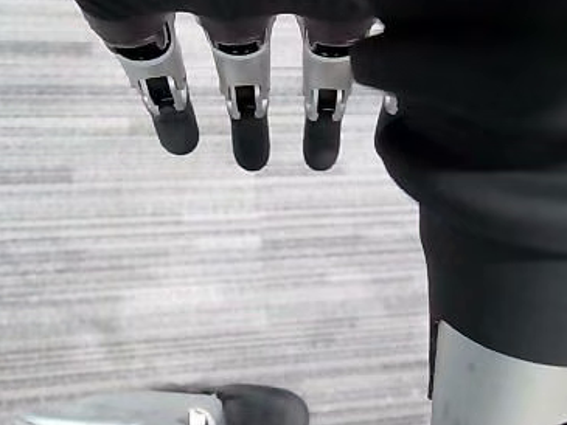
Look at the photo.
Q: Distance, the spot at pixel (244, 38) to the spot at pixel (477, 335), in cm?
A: ~10.2 cm
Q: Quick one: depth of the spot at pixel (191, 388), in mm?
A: ~440 mm
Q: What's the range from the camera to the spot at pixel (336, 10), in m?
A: ~0.091 m
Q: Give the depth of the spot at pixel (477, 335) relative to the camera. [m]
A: ~0.070 m
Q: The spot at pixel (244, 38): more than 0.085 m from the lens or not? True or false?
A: True
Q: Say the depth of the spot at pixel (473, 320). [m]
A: ~0.068 m
